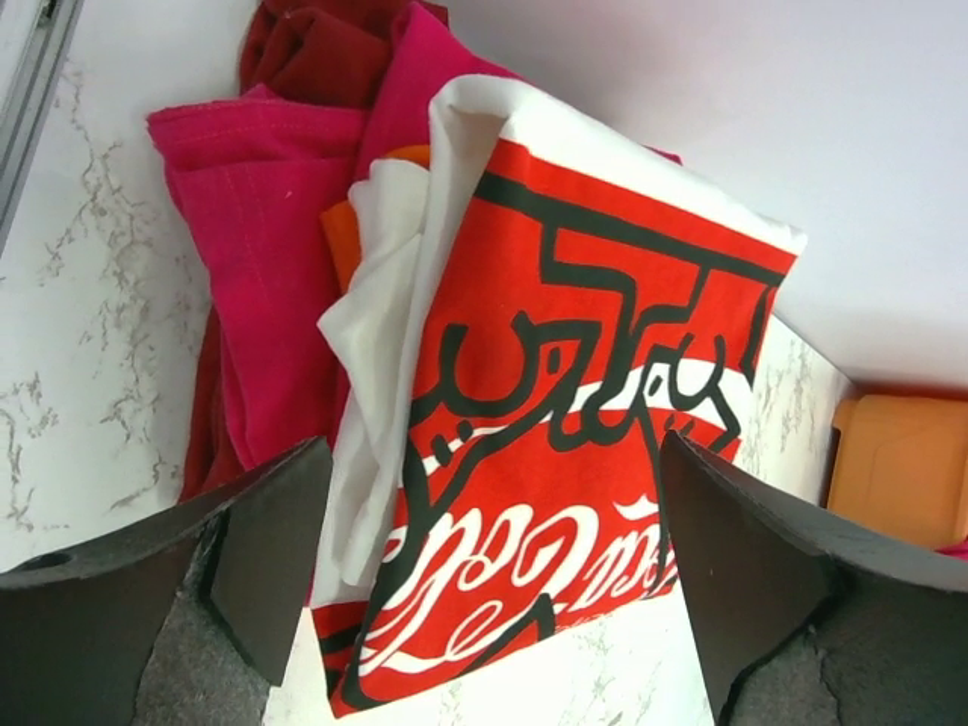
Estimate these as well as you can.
- Approach-axis distance from fingertips to the cloth at (318, 52), please. Round it. Reply in plain English.
- Roughly 5 inches ahead of the tips.
- What is the lateral distance, with direction, from the gripper tips to the cloth at (318, 52)? Round it. Reply in plain English.
- Estimate: 2 inches to the left.
